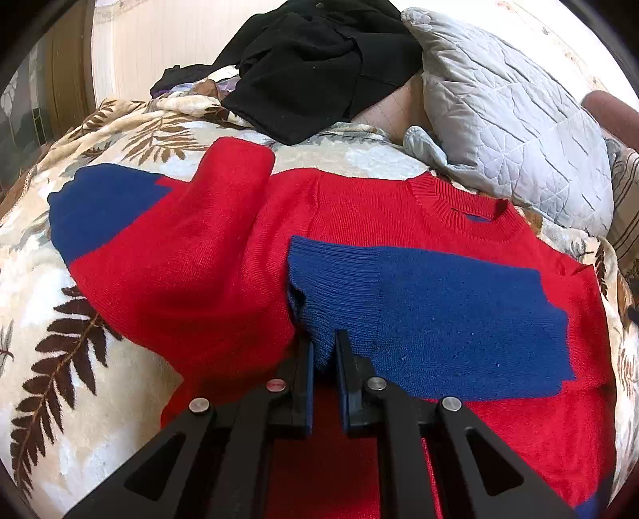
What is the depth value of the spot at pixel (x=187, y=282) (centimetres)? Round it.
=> 10 cm
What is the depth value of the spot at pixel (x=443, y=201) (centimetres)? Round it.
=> 21 cm
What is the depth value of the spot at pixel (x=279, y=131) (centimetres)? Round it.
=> 27 cm
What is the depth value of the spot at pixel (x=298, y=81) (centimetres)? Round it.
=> 27 cm
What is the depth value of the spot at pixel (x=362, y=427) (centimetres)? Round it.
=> 6 cm
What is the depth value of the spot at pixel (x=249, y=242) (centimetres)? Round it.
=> 14 cm
